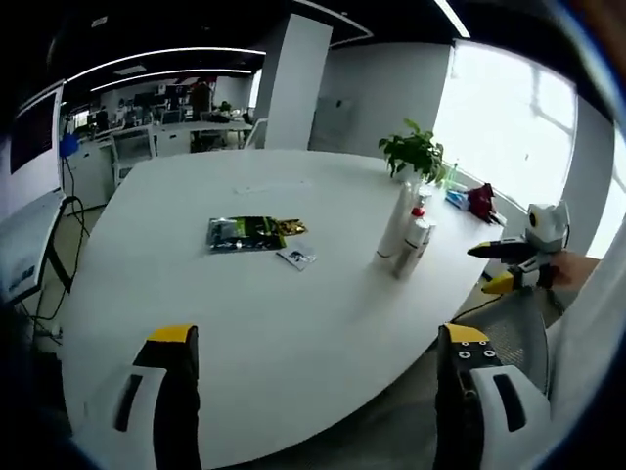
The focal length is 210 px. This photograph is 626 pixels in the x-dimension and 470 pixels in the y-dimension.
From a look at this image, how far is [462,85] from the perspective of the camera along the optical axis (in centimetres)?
151.6

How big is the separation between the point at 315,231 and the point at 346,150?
10.184ft

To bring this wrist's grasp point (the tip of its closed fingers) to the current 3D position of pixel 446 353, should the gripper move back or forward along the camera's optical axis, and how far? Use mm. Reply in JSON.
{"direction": "back", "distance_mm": 50}

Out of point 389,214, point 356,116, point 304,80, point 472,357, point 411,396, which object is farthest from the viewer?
point 356,116

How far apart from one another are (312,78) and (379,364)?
3.308m

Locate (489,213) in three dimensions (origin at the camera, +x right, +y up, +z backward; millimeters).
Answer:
(1050, 126, -930)

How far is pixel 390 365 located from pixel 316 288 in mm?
171

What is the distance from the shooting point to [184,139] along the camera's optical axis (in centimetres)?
173.8

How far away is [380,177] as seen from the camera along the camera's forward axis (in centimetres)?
105.0

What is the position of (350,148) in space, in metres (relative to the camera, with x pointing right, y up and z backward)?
(0.547, 1.403, -3.139)

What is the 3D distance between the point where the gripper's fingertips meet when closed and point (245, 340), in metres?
0.162

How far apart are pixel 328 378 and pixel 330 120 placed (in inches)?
148.72

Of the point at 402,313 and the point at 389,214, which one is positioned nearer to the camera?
the point at 402,313

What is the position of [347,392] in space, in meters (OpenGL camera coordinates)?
(0.037, -0.188, -0.193)

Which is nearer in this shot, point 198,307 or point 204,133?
point 198,307

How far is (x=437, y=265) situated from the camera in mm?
450

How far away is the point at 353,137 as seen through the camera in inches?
119.19

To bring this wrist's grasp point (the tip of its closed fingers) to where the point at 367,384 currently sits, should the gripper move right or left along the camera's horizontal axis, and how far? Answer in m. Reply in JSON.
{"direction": "right", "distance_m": 0.065}

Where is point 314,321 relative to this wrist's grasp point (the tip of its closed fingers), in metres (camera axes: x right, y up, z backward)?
(-0.001, -0.073, -0.153)

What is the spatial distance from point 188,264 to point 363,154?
3.107 meters

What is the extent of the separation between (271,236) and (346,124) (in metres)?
3.250

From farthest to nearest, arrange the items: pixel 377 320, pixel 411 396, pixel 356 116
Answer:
1. pixel 356 116
2. pixel 377 320
3. pixel 411 396

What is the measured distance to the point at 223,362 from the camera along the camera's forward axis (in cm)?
19.5

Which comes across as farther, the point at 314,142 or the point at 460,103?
the point at 314,142

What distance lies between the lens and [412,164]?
3.119 feet

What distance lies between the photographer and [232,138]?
12.269 ft

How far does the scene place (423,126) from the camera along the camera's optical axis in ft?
6.965
